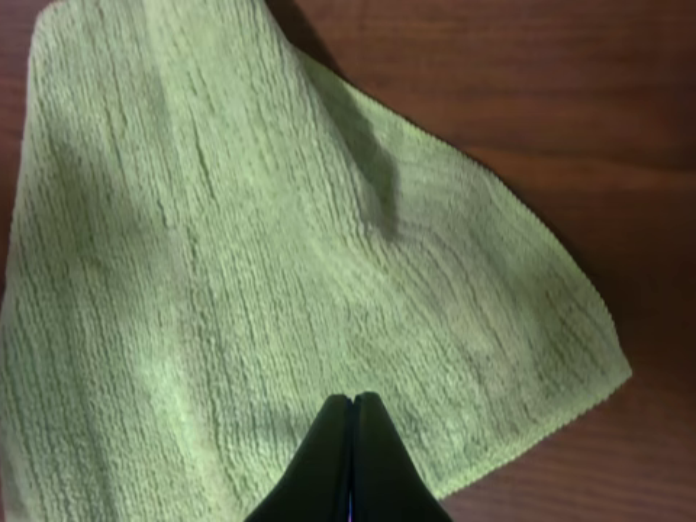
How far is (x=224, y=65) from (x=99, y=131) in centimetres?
7.6

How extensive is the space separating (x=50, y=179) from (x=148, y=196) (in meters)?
0.046

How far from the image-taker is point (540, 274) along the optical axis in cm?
18.7

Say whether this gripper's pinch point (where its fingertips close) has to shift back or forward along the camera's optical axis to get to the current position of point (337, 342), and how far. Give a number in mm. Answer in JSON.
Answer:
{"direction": "forward", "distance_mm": 107}

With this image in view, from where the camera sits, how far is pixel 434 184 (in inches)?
7.88

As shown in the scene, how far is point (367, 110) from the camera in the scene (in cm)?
22.8

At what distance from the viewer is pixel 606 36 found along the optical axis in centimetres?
21.3

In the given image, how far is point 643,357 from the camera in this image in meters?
0.181

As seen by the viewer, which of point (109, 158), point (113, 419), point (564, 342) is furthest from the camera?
point (109, 158)

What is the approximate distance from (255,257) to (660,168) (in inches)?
7.10

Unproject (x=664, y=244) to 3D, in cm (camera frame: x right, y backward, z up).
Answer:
(12.8, -18.8, 0.7)

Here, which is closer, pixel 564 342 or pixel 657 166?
pixel 564 342

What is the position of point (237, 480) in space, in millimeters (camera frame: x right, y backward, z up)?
(-46, -196, -92)

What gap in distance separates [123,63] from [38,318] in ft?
0.460

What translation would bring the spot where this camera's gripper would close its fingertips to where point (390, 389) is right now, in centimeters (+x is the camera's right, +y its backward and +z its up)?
(1.7, -9.8, -1.8)

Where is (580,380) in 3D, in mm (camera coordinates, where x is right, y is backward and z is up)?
(82, -165, -42)

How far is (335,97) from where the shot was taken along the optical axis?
232 millimetres

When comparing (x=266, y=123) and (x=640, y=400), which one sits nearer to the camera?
(x=640, y=400)

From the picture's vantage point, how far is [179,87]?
0.248 metres

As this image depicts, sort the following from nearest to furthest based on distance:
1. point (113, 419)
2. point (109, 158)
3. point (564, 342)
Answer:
point (564, 342), point (113, 419), point (109, 158)

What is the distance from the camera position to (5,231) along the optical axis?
26.6cm

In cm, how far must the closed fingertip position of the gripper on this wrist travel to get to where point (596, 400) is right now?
11.1

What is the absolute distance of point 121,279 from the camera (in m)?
0.230

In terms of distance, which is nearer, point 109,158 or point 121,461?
point 121,461

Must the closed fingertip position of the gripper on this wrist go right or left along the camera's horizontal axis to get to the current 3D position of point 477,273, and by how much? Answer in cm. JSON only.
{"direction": "right", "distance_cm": 5.1}

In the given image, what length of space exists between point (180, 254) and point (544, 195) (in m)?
0.170

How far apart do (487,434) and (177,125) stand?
0.688 feet
